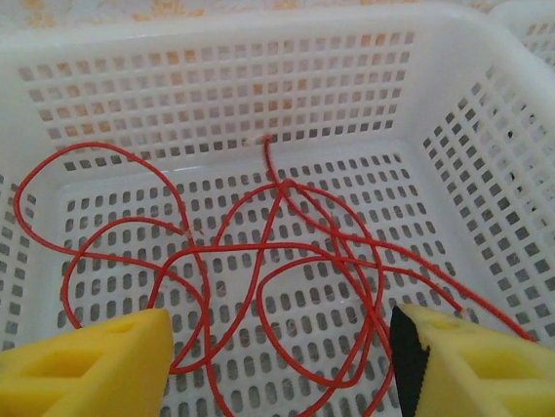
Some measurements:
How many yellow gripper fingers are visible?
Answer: Two
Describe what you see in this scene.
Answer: A red cord or thin cable lies in loose, tangled loops inside a white plastic basket with rows of small holes. Yellow gripper parts reach in from the bottom of the view. A patterned surface shows along the top edge.
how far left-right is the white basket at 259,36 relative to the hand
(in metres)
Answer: 0.013 left
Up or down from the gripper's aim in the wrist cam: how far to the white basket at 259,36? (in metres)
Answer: 0.051 up
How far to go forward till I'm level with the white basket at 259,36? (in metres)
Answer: 0.183
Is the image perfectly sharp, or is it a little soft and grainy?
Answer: A little soft and grainy
